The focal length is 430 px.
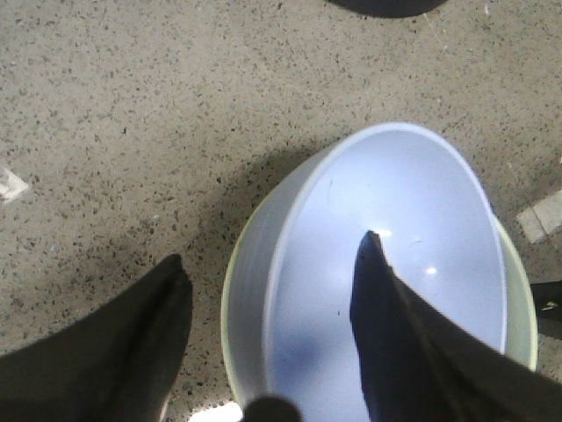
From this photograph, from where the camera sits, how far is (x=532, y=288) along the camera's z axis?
0.197 metres

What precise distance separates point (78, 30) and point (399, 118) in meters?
0.186

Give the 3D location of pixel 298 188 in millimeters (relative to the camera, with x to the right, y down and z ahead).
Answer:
(5, -1, 140)

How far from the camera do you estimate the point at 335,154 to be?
0.147 metres

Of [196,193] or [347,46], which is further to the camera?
[347,46]

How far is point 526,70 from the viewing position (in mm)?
299

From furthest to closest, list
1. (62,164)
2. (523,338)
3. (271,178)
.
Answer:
(271,178), (62,164), (523,338)

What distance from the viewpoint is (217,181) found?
0.736 feet

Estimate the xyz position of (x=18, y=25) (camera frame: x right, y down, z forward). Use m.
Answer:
(-0.134, -0.084, 0.220)

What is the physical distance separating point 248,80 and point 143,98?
5.8cm

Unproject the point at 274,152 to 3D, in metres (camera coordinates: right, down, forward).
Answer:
(-0.004, -0.021, 0.237)

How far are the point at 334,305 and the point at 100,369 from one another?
143 mm

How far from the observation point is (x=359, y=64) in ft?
0.872

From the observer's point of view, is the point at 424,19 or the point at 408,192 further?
the point at 424,19

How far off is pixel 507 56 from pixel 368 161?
0.612ft

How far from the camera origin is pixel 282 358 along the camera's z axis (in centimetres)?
17.6

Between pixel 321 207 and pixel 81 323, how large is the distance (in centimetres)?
12.5

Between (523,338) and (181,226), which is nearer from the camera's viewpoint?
(523,338)

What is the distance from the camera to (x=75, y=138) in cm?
21.2

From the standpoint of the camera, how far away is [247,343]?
0.131 m

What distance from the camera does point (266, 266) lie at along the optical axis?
0.421ft

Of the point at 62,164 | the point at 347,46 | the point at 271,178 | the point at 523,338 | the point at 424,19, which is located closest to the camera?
the point at 523,338

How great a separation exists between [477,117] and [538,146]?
0.153ft
